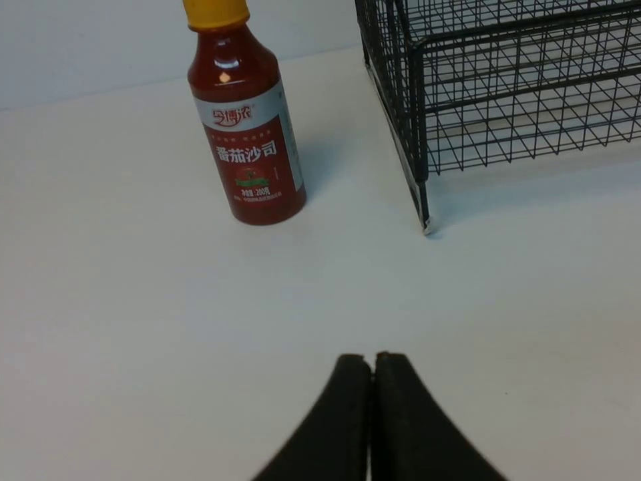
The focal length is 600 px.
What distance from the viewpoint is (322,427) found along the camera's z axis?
3.37 inches

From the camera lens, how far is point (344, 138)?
0.46 metres

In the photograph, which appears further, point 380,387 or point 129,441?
point 129,441

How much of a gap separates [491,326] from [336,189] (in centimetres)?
15.4

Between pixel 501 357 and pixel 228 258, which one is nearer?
pixel 501 357

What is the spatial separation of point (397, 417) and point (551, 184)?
0.33 metres

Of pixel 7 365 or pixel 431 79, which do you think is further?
pixel 431 79

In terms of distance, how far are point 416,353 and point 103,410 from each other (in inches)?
6.19

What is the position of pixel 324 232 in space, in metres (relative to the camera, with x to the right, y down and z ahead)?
(0.003, -0.005, 0.379)

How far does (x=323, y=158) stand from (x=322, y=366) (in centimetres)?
18.5

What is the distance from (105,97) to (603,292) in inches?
18.06

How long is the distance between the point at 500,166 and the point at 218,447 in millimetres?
253

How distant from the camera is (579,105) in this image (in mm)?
427

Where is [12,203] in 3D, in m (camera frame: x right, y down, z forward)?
(-0.223, -0.027, 0.456)

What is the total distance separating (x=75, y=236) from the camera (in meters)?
0.41

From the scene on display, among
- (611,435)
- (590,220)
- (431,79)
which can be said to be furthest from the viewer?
(431,79)

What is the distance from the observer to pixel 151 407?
11.84 inches

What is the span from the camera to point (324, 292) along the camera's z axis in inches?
13.41

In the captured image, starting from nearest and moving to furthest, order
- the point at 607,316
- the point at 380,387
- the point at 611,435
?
the point at 380,387, the point at 611,435, the point at 607,316

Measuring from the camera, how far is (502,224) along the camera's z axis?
358 millimetres

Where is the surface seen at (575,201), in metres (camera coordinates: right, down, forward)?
(0.157, -0.024, 0.363)

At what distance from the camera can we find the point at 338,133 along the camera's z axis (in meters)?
0.46

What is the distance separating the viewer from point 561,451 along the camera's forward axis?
0.815 ft
